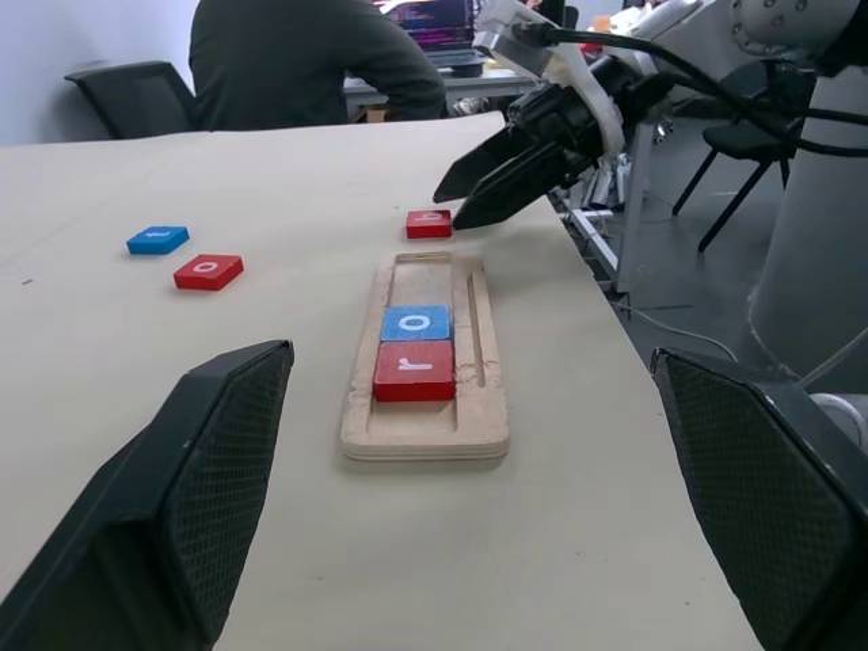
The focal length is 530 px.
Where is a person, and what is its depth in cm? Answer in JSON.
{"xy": [312, 61], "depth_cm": 93.7}
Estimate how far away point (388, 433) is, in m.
0.189
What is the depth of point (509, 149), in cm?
34.4
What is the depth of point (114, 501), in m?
0.058
